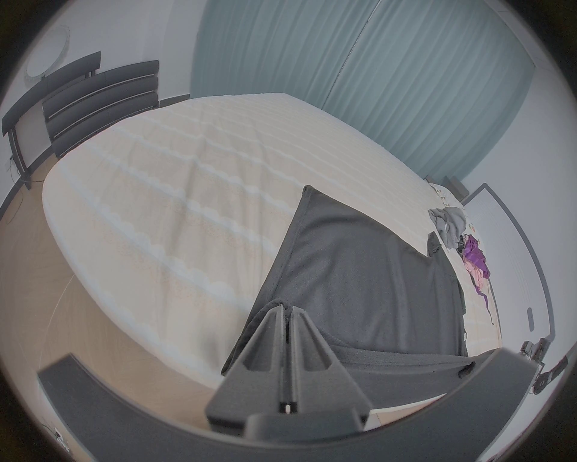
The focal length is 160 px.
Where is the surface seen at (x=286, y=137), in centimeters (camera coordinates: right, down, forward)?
(-0.4, -26.2, 40.1)

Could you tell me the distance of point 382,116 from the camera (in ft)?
3.595

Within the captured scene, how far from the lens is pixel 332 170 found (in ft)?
1.245

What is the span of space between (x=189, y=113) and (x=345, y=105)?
4.615 ft

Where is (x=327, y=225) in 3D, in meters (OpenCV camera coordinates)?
(0.064, -0.010, 0.247)

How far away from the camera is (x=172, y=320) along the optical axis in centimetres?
11.4

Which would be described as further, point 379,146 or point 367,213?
point 379,146

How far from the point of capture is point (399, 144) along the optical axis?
3.976ft

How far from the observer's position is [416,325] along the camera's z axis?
0.647 ft

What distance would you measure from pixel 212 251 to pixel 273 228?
8.5 cm

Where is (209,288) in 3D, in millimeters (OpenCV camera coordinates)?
(-80, 58, 143)

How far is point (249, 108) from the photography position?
0.481 meters

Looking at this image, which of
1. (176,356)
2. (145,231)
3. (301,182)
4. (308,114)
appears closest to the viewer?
(176,356)

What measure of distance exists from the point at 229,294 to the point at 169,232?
0.326 feet

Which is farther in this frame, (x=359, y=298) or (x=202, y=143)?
(x=202, y=143)

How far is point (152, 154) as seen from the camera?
206mm

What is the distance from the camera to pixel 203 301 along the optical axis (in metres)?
0.135

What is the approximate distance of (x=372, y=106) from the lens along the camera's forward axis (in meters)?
1.065

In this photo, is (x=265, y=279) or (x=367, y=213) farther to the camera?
(x=367, y=213)

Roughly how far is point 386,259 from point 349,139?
0.696m

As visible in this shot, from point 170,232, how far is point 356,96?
5.494 feet

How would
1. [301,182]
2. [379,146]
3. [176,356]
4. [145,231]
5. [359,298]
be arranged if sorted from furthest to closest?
[379,146]
[301,182]
[359,298]
[145,231]
[176,356]

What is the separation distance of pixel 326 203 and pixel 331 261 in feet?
0.371
